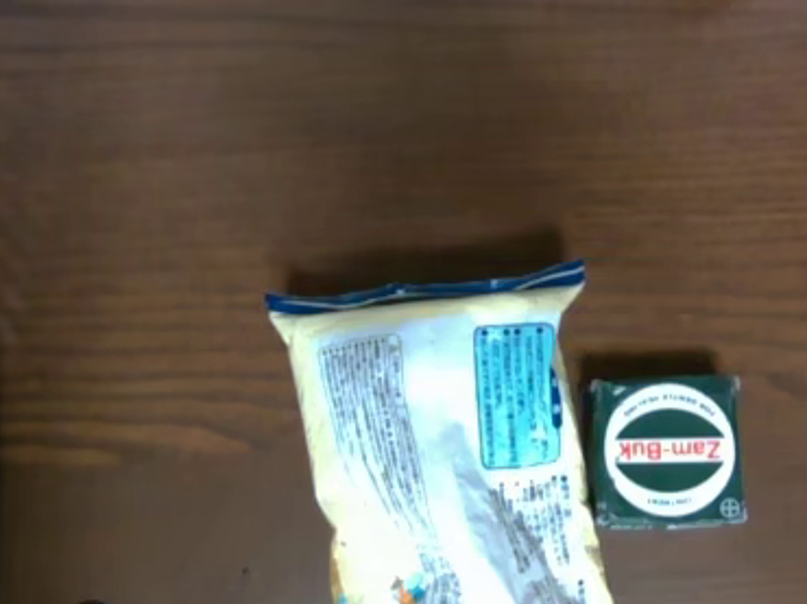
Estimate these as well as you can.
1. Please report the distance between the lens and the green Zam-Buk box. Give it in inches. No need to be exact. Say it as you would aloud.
Twelve inches.
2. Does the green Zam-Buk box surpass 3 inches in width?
No.
